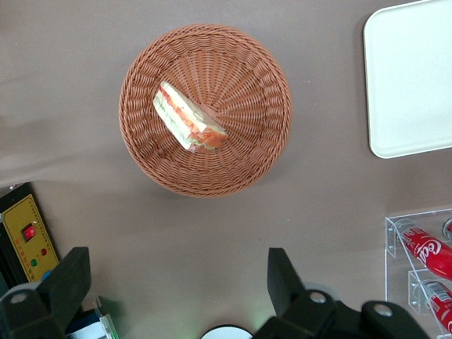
<question>If you stretched a string from the tray seen at (413, 80) straight to the sandwich seen at (186, 117), how long would it be?</question>
<answer>41.8 cm</answer>
<question>More than 40 cm wide: is that true of the basket? Write 1 for yes and 0 for no.</question>
<answer>0</answer>
<question>Give me the depth of the sandwich.</question>
<answer>46.8 cm</answer>
<question>Depth to the basket, please.</question>
<answer>56.1 cm</answer>
<question>What is the distance between the camera and the tray?</question>
<answer>54.3 cm</answer>
